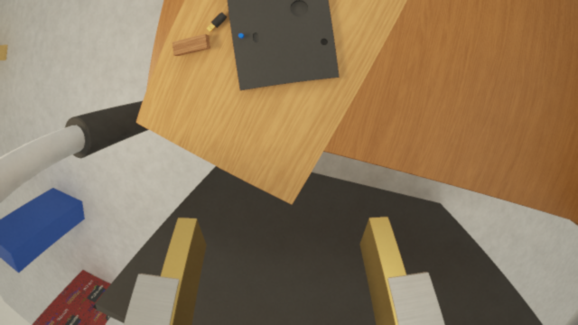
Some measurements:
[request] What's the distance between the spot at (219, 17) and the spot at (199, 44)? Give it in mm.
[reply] 53 millimeters
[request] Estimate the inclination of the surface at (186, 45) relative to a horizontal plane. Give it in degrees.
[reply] 0°
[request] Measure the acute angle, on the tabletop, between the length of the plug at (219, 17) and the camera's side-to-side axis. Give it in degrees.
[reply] 43°
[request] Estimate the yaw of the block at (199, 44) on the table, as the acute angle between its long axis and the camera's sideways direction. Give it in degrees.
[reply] 7°
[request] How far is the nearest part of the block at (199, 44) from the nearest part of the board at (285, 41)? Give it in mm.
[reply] 40 millimeters
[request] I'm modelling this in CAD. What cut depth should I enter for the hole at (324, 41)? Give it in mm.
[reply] 6 millimeters
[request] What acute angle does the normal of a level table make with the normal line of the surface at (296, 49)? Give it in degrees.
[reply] 0°
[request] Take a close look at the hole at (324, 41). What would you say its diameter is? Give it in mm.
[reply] 11 millimeters
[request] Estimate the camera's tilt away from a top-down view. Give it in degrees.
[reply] 18°
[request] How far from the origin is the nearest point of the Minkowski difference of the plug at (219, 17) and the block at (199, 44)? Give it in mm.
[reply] 6 millimeters
